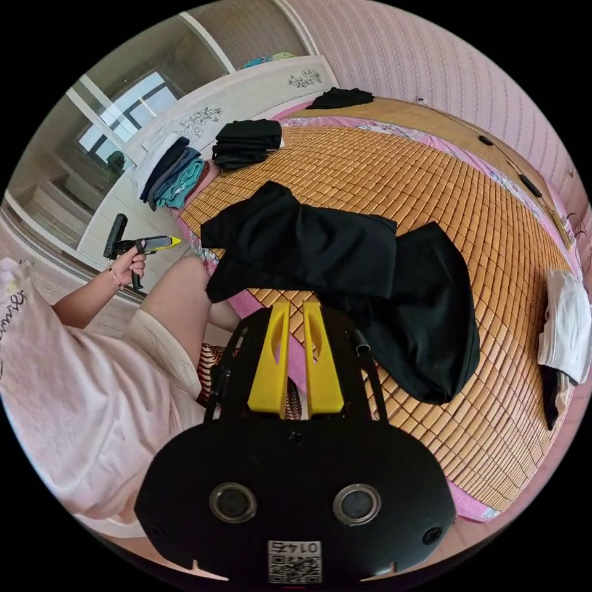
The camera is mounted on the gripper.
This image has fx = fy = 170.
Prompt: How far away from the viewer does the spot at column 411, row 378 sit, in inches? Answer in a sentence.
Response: It's 9.6 inches away.

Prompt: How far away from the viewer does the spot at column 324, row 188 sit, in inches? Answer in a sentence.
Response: It's 17.9 inches away.

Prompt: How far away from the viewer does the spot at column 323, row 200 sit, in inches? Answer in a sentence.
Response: It's 17.2 inches away.

